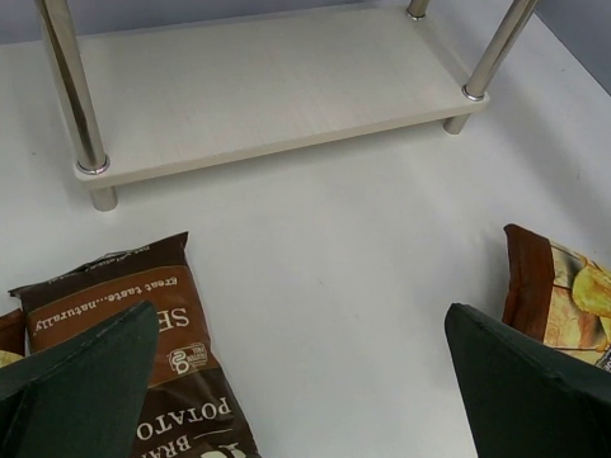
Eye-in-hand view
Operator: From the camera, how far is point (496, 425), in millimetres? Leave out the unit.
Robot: 110
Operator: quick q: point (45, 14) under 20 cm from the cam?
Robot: Nope
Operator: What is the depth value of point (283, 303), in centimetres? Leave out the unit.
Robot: 50.5
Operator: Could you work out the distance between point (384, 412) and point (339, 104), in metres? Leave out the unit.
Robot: 0.344
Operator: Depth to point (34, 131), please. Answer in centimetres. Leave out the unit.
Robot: 56.9
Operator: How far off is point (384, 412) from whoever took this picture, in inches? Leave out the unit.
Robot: 18.2
